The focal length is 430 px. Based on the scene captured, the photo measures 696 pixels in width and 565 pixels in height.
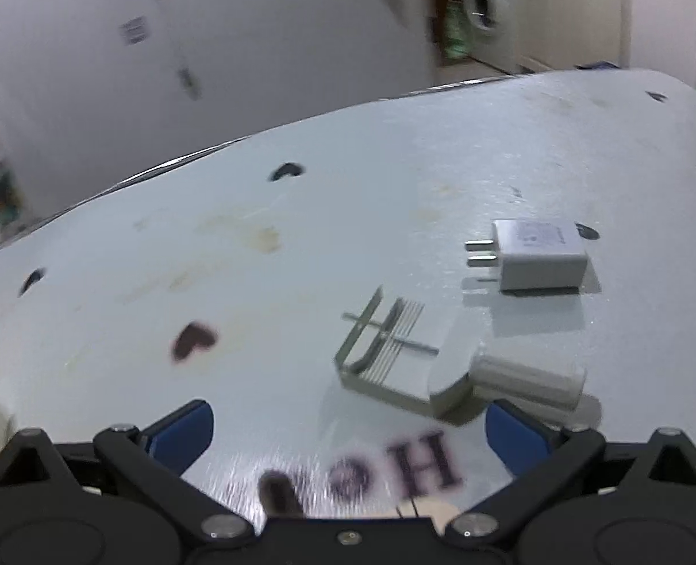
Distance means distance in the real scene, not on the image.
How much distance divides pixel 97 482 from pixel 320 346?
0.461ft

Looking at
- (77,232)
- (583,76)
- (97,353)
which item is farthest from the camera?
(583,76)

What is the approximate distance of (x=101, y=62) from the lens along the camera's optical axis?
0.765m

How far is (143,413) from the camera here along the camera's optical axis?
0.642 ft

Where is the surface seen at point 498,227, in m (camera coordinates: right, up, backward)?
(0.078, 0.029, -0.211)

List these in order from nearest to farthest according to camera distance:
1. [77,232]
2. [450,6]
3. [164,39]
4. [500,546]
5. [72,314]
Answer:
[500,546]
[72,314]
[77,232]
[164,39]
[450,6]

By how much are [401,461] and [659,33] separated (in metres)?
1.812

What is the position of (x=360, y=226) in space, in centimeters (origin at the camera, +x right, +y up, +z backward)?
(0.8, 3.5, -26.9)

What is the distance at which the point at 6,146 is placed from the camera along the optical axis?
2.604 feet

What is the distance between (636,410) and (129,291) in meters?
0.306

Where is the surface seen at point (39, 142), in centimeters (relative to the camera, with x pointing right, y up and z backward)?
(-77.3, 35.9, -82.4)

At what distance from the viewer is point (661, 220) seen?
0.737 ft

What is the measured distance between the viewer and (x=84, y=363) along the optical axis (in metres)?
0.228

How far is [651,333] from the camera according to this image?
0.172m

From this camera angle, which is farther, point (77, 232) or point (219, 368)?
point (77, 232)

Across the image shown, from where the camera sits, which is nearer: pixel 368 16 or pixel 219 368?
pixel 219 368

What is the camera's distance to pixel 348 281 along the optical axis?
237 millimetres

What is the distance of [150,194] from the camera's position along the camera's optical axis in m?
0.368

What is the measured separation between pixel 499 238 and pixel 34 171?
3.746ft

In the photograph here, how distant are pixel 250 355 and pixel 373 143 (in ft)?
0.712

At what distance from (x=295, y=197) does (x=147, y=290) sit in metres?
0.125

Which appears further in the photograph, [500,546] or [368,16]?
[368,16]

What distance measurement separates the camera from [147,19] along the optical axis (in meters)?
0.736
